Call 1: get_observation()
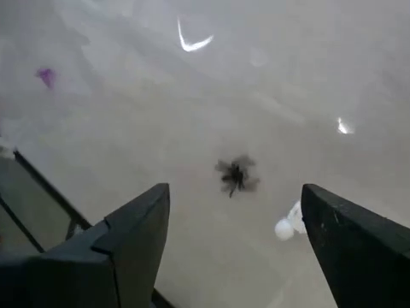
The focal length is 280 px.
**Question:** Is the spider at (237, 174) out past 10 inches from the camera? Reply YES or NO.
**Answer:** NO

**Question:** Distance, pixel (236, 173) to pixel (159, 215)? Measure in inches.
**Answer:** 4.4 inches

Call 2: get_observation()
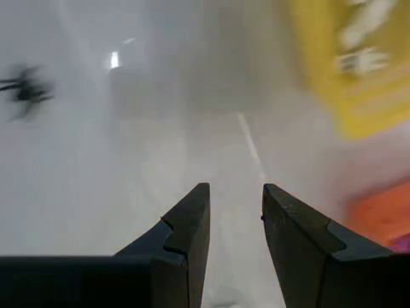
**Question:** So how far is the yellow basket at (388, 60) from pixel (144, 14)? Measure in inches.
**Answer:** 6.4 inches

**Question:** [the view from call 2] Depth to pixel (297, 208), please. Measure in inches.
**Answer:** 3.3 inches

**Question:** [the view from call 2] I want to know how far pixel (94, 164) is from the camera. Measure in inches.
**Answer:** 7.7 inches

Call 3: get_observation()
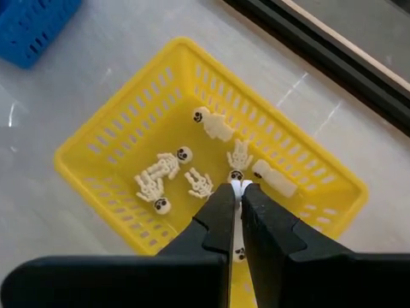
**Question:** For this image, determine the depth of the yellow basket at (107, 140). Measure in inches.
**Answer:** 7.3 inches

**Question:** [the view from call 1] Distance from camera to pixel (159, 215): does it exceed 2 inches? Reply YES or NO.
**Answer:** YES

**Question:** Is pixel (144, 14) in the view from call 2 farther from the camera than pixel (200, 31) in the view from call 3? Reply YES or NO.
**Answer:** NO

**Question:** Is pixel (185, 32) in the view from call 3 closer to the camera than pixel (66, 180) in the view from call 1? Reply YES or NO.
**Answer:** YES

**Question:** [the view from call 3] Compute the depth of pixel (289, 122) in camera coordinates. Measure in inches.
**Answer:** 6.5 inches

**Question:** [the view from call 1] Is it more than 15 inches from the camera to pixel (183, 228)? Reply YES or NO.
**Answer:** NO

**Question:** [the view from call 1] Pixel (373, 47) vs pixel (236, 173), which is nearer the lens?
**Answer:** pixel (373, 47)

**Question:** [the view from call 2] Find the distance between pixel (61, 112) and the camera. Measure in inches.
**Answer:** 7.2 inches

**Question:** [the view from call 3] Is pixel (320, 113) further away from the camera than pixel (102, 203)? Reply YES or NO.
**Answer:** YES

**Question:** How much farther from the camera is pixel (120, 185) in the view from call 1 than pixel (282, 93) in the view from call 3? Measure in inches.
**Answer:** 1.5 inches

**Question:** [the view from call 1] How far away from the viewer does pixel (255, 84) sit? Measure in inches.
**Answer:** 7.1 inches

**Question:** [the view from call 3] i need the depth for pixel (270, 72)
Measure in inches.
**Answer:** 9.3 inches

